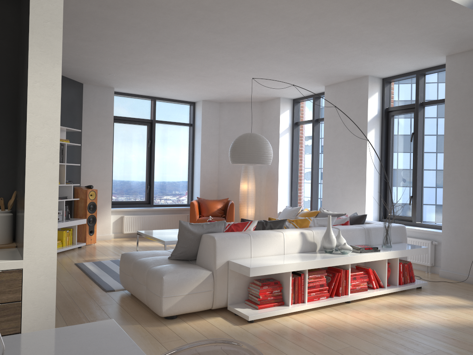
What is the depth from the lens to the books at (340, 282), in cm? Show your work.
Edge pixels: (335, 266), (341, 296)
Actual span parallel to the image plane ≈ 31.8 cm
Span in the image = √((341 − 335)² + (296 − 266)²) = 31 px
Focal length ≈ 410 px
Distance = focal length × actual span / span in the image = 410 × 31.8 / 31 = 420.6 cm
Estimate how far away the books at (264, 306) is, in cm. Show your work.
Edge pixels: (244, 302), (283, 305)
Actual span parallel to the image plane ≈ 37.1 cm
Span in the image = √((283 − 244)² + (305 − 302)²) = 39 px
Distance = focal length × actual span / span in the image = 410 × 37.1 / 39 = 390.0 cm
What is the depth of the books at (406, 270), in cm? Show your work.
Edge pixels: (403, 259), (408, 283)
Actual span parallel to the image plane ≈ 29.1 cm
Span in the image = √((408 − 403)² + (283 − 259)²) = 25 px
Distance = focal length × actual span / span in the image = 410 × 29.1 / 25 = 477.2 cm
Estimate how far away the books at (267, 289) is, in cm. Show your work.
Edge pixels: (248, 289), (281, 289)
Actual span parallel to the image plane ≈ 31.8 cm
Span in the image = 281 − 248 = 33 px
Distance = focal length × actual span / span in the image = 410 × 31.8 / 33 = 395.1 cm
